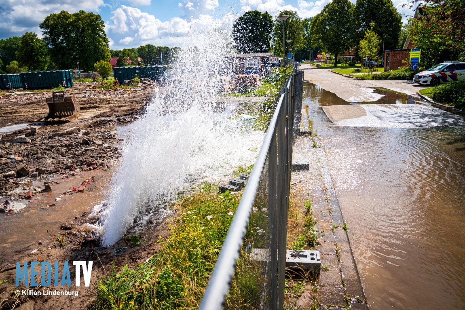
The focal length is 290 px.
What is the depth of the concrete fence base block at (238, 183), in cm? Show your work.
Endpoints: (229, 181), (245, 184)
Real size: about 32.8 cm
Size in pixels = sqrt((245 - 229)^2 + (184 - 181)^2) = 16 px
Distance = focal length * real size / size in pixels = 290 * 32.8 / 16 = 594.5 cm
